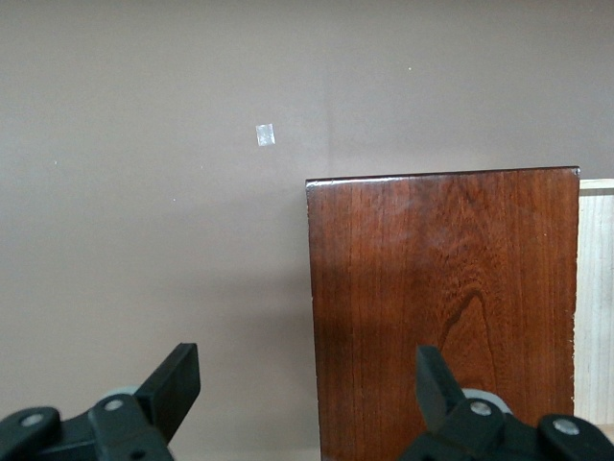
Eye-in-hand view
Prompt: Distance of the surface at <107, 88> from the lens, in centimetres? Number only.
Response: 54

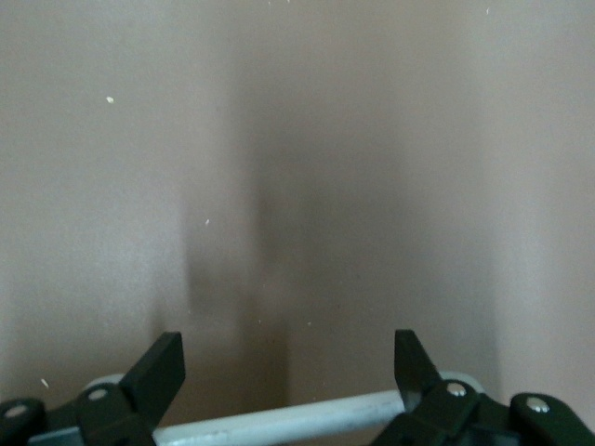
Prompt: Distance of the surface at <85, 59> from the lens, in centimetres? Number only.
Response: 24

